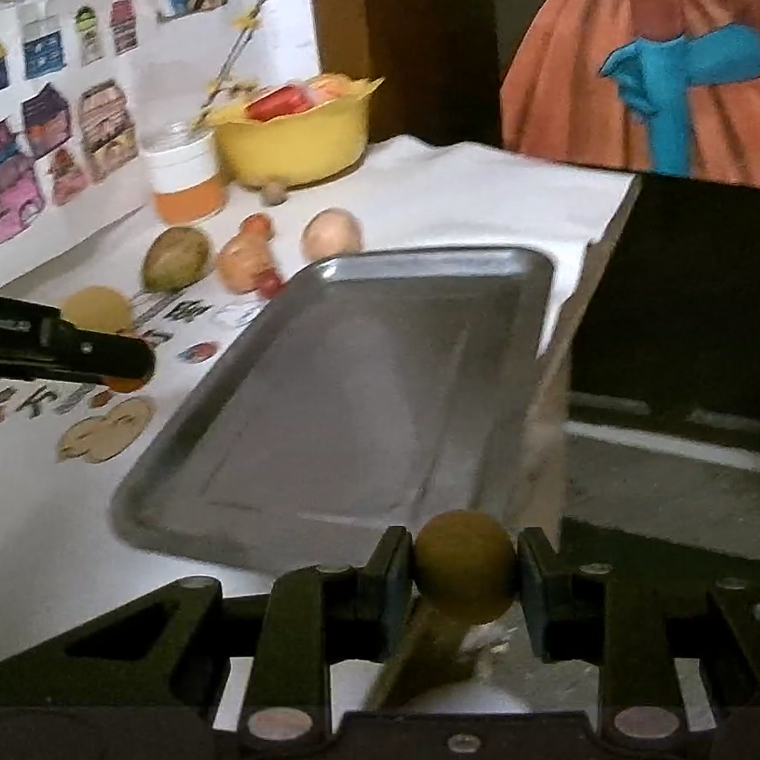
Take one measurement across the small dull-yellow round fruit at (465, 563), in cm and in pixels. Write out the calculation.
Physical size ≈ 2.4 cm
Endpoints: (465, 511), (465, 621)
Size in pixels = 621 - 511 = 110 px
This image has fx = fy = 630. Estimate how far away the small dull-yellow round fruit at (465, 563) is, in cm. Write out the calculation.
Depth = focal length * physical size / size in pixels = 630 * 2.4 / 110 = 13.7 cm
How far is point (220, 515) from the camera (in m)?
0.29
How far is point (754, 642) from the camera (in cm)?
6.8
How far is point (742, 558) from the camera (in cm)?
97.5
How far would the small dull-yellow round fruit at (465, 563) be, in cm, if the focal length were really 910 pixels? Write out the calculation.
Depth = focal length * physical size / size in pixels = 910 * 2.4 / 110 = 19.9 cm
